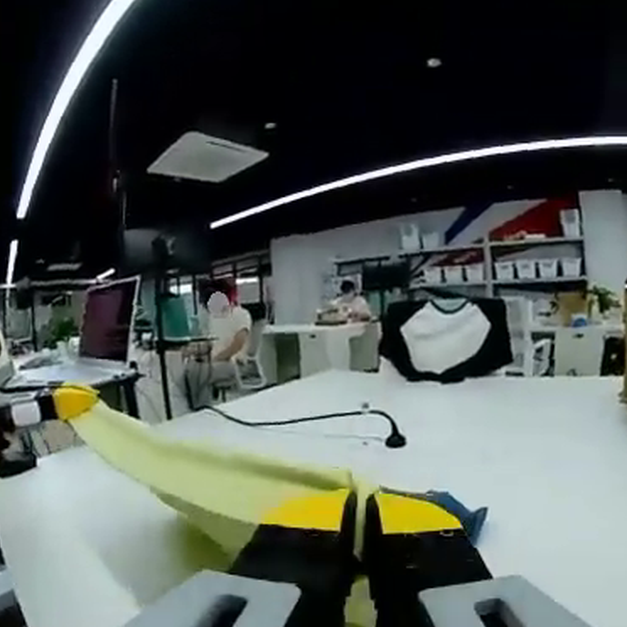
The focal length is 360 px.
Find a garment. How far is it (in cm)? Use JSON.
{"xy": [442, 344], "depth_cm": 120.3}
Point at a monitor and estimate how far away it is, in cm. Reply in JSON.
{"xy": [108, 302], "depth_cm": 82.8}
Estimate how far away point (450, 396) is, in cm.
88.8
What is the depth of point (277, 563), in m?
0.06
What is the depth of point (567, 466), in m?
0.43
